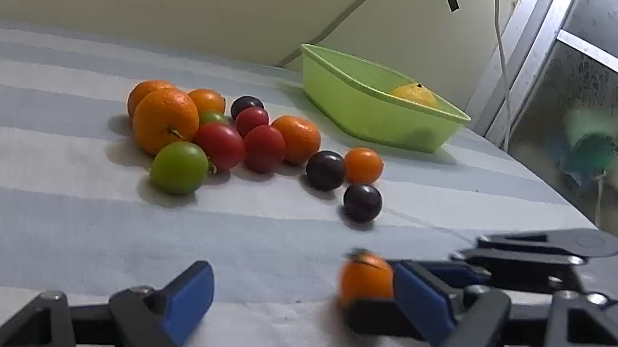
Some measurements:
[request] Pretend the robot grabs the striped cloth at <5, 184> and brings it to the green tomato at <179, 169>. Does the gripper carry it left or right in the frame?
[reply] Right.
[request] Is the green tomato at <179, 169> under 0.6 inches wide?
[reply] No.
